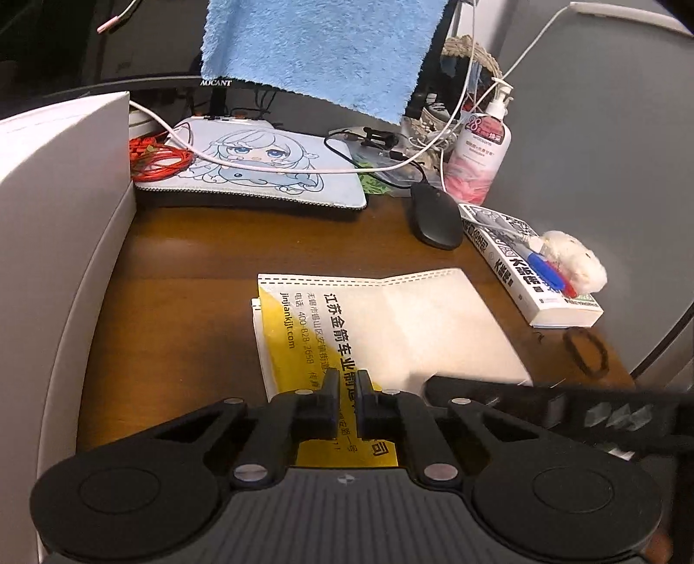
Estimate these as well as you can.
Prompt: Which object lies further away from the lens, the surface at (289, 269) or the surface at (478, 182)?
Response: The surface at (478, 182).

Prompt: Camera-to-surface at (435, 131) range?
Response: 18.7 inches.

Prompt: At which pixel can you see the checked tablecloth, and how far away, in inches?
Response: No checked tablecloth in view, so I can't say.

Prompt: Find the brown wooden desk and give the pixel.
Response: (194, 278)

